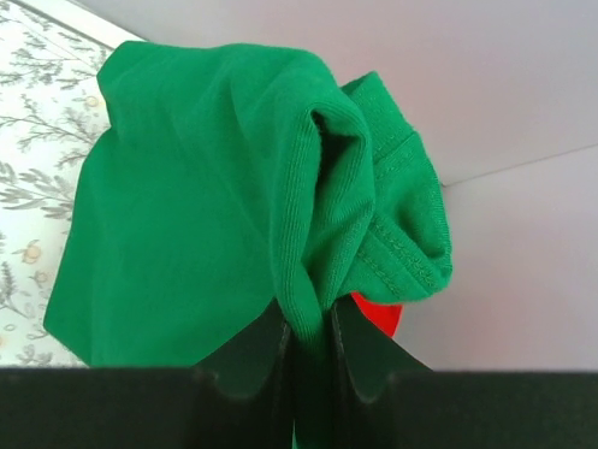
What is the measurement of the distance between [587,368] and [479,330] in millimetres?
111

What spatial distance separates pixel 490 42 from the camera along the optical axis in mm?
337

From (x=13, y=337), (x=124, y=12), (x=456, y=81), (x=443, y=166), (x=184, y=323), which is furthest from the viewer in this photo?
(x=443, y=166)

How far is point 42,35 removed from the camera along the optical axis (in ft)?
1.288

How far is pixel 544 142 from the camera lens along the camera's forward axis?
1.410 feet

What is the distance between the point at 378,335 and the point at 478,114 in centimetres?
37.7

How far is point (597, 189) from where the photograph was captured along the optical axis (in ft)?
1.297

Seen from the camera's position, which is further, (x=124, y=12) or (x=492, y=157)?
(x=492, y=157)

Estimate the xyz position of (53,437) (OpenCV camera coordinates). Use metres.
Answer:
(-0.016, 0.014, 0.032)

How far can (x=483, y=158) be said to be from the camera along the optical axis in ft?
1.597

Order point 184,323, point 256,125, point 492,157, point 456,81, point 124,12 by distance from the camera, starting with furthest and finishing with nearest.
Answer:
1. point 492,157
2. point 124,12
3. point 456,81
4. point 184,323
5. point 256,125

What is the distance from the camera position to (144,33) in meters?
0.440

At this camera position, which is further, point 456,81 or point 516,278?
point 516,278

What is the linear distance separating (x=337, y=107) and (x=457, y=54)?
287mm

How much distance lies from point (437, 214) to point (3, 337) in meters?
0.351

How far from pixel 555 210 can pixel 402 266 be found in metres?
0.365

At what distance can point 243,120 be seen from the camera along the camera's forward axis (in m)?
0.150

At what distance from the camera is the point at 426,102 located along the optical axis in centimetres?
42.6

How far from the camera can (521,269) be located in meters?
0.435

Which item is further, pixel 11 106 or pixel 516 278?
pixel 516 278

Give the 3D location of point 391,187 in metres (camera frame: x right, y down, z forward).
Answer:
(0.025, -0.010, 0.129)

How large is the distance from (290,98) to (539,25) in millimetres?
268

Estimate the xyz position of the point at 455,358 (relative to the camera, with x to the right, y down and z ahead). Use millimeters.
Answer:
(156, 133, 464)
